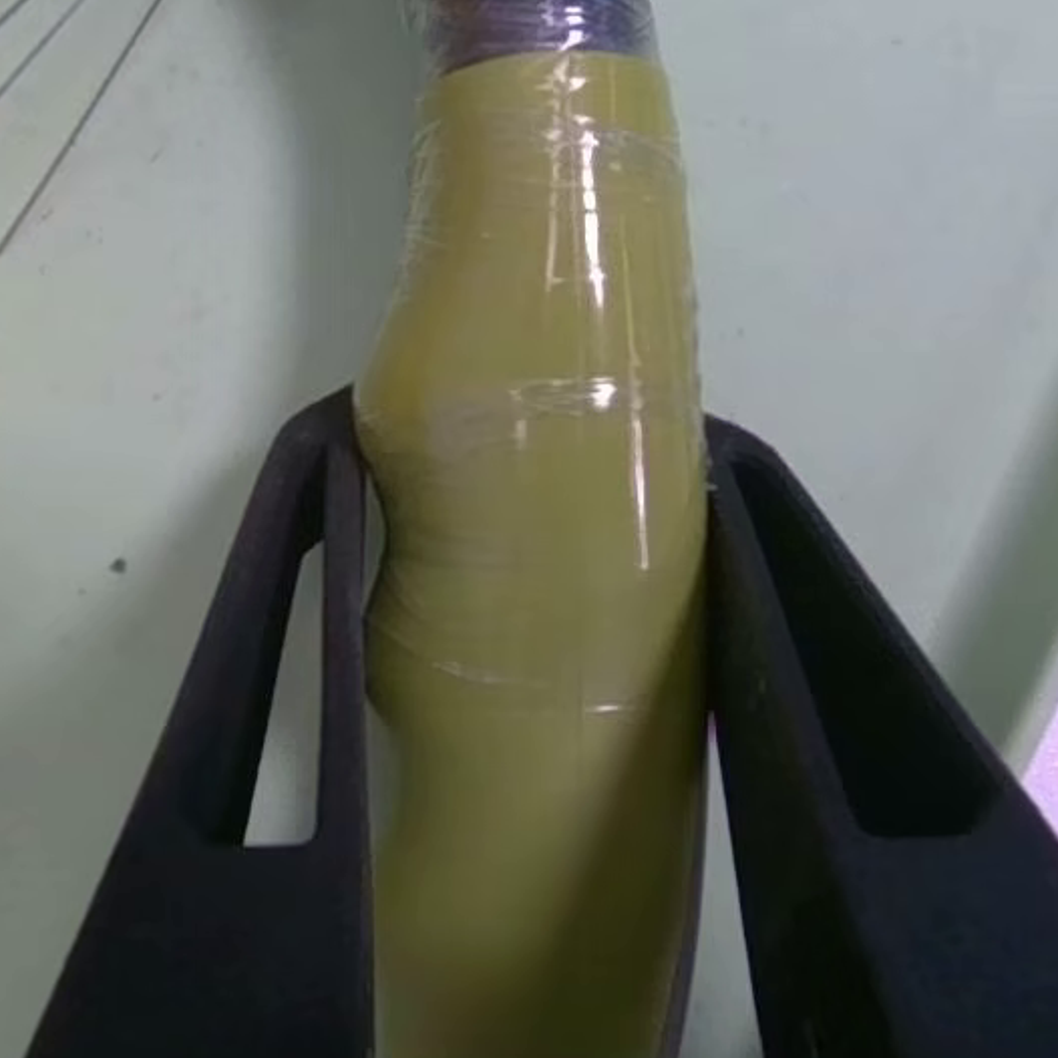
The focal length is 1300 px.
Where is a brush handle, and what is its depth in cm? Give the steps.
Position in the image: (527, 401)
Edges: (382, 567), (700, 556)
Size in pixels = √((700 - 382)² + (567 - 556)²) = 318 px
Actual size ≈ 2.5 cm
Depth = focal length × actual size / size in pixels = 1300 × 2.5 / 318 = 10.2 cm
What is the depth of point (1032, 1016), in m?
0.066
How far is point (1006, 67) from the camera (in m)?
0.132
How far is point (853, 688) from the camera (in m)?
0.090
